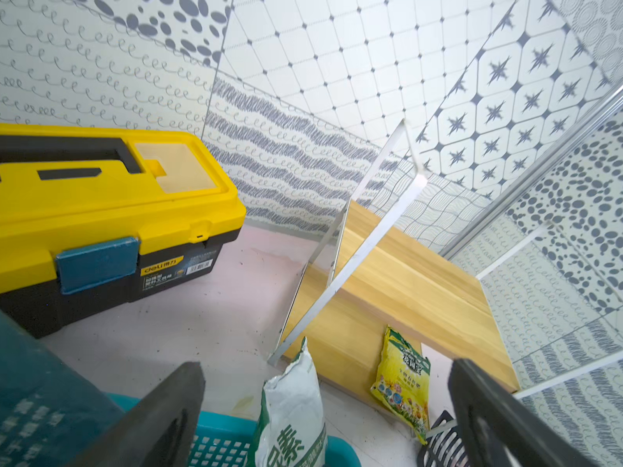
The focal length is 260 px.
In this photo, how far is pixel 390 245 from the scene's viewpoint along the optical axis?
417 millimetres

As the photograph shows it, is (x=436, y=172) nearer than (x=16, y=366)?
No

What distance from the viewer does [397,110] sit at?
20.42 inches

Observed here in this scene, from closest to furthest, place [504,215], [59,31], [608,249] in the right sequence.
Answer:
[59,31] → [608,249] → [504,215]

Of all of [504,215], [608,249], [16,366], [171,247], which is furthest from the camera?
[504,215]

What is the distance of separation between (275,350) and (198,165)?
28.3 cm

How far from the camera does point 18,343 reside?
12.0 cm

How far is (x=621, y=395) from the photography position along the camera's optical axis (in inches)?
19.41

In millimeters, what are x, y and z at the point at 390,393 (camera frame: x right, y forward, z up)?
(129, 421, -241)

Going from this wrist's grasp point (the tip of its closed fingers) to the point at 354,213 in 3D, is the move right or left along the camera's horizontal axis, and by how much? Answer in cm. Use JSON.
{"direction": "right", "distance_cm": 6.6}

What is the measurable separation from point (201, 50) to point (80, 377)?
16.90 inches

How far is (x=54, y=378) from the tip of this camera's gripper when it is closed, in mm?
128

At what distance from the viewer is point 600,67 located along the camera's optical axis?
0.521 m

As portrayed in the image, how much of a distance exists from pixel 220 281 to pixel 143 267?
0.161 metres

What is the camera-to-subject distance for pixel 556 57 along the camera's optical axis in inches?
19.40

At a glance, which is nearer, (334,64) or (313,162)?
(334,64)

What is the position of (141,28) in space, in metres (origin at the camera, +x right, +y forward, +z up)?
(-0.241, 0.382, 0.274)

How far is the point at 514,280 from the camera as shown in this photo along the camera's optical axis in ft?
2.304

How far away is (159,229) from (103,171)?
0.081 m

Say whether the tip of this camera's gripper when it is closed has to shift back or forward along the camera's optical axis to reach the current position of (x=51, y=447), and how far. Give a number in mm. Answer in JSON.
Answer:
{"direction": "forward", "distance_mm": 28}

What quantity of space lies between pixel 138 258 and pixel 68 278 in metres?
0.060

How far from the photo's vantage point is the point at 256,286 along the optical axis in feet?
1.686

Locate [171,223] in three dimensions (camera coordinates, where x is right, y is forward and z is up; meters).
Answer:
(-0.165, 0.322, 0.011)

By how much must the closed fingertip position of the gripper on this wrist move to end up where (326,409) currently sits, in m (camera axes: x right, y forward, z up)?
(0.020, 0.325, -0.213)

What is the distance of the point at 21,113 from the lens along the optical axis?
43.5cm

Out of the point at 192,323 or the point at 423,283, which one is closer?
the point at 423,283

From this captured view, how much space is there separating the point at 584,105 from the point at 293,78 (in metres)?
0.703
